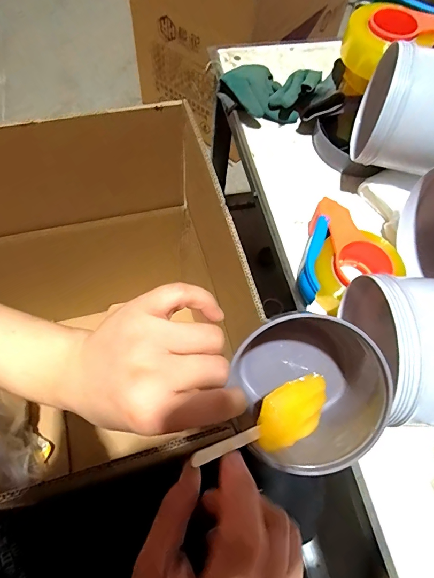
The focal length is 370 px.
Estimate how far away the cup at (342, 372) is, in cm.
28.9
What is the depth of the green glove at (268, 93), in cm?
67.0
